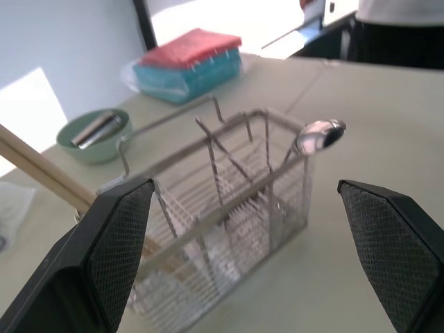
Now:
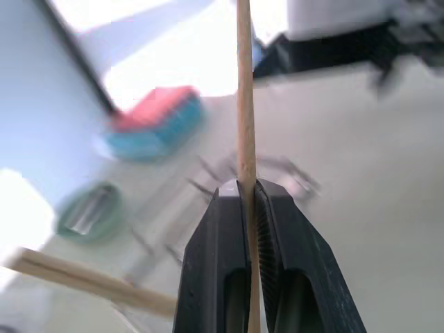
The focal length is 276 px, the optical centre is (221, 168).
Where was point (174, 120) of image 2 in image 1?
[205, 66]
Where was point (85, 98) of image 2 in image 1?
[125, 23]
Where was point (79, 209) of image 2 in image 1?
[84, 125]
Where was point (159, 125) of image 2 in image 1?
[187, 65]
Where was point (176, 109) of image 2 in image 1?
[211, 55]
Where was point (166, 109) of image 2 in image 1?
[200, 51]
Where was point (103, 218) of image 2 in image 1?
[105, 139]
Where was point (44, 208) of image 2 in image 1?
[57, 119]
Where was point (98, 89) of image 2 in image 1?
[140, 17]
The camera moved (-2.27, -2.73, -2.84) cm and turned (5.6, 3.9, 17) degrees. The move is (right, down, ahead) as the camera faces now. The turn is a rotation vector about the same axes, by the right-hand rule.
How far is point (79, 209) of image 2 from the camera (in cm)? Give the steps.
In image 1: (84, 125)
Lens distortion: small
Without the rotation = (84, 125) rotated by (-5.6, -3.9, -17) degrees = (58, 197)
Parallax in x = 58 − 79 = -21 px
Pixels from centre = 58 − 221 = -163 px
Depth = (focal length × move right − pixels from centre × move ahead) ÷ parallax = (276 × (-2.27) − (-163) × (-2.84)) ÷ (-21) = (-626.52 − 462.92) ÷ (-21) = -1089.44 ÷ (-21) = 51.9 cm
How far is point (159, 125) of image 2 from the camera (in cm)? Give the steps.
In image 1: (187, 65)
Lens distortion: small
Without the rotation = (187, 65) rotated by (-5.6, -3.9, -17) degrees = (145, 110)
Parallax in y = 110 − 125 = -15 px
Pixels from centre = 110 − 168 = -58 px
Depth = (focal length × move down − pixels from centre × move ahead) ÷ parallax = (276 × (-2.73) − (-58) × (-2.84)) ÷ (-15) = (-753.48 − 164.72) ÷ (-15) = -918.2 ÷ (-15) = 61.2 cm
